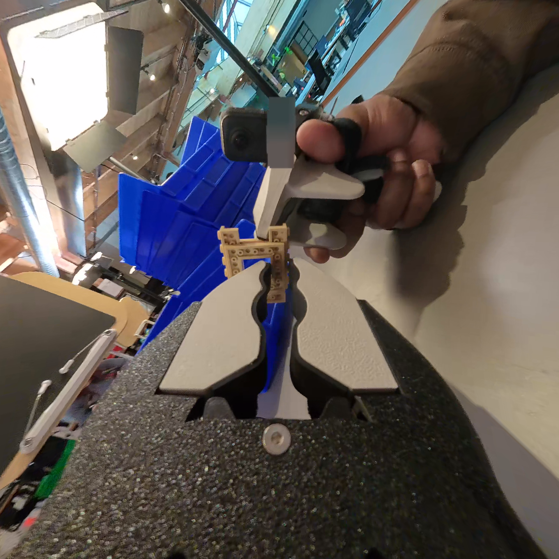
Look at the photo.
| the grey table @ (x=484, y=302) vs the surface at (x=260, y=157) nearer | The grey table @ (x=484, y=302) |
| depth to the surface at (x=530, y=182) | 15 cm |
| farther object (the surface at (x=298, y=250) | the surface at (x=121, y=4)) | The surface at (x=121, y=4) |
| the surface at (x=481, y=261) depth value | 15 cm |
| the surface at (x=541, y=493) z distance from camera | 9 cm |
